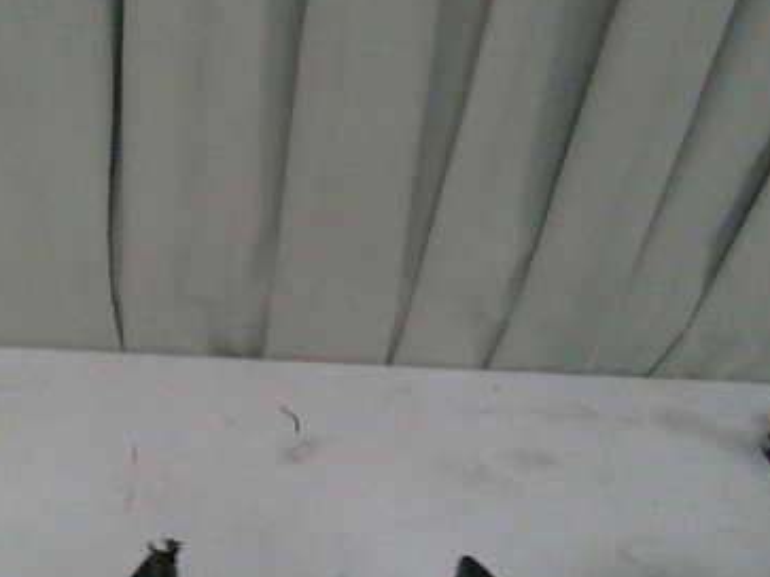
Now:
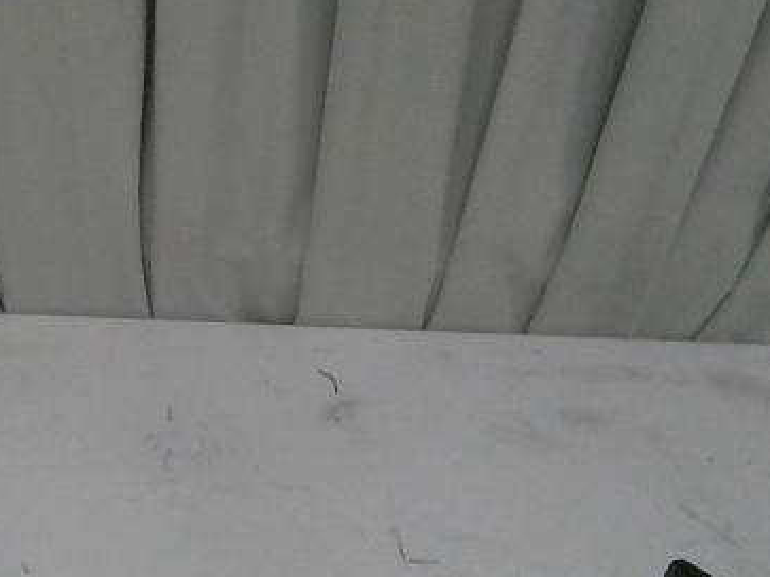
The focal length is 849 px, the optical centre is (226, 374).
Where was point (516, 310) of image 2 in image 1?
[477, 347]
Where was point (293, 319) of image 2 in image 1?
[260, 353]
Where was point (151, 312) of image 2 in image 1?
[121, 345]
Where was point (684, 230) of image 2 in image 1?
[638, 274]
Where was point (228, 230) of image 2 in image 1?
[195, 268]
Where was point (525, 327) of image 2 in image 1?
[485, 363]
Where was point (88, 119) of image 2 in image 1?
[57, 165]
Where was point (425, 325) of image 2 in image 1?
[388, 360]
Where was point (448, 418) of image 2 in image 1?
[404, 458]
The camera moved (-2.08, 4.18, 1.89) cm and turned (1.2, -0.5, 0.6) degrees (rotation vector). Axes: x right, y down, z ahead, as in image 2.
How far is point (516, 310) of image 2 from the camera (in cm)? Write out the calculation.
In image 1: (477, 347)
Lens distortion: small
Without the rotation = (477, 347) rotated by (-1.2, 0.5, -0.6) degrees = (485, 362)
Parallax in y = 362 − 310 = 52 px
Pixels from centre = 362 − 374 = -12 px
Depth = (focal length × move down − pixels from centre × move ahead) / parallax = (849 × 4.18 − (-12) × 1.89) / 52 = (3548.82 − (-22.68)) / 52 = 3571.5 / 52 = 68.7 cm
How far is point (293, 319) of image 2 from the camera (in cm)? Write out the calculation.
In image 1: (260, 353)
Lens distortion: small
Without the rotation = (260, 353) rotated by (-1.2, 0.5, -0.6) degrees = (267, 370)
Parallax in y = 370 − 319 = 51 px
Pixels from centre = 370 − 374 = -4 px
Depth = (focal length × move down − pixels from centre × move ahead) / parallax = (849 × 4.18 − (-4) × 1.89) / 51 = (3548.82 − (-7.56)) / 51 = 3556.38 / 51 = 69.7 cm
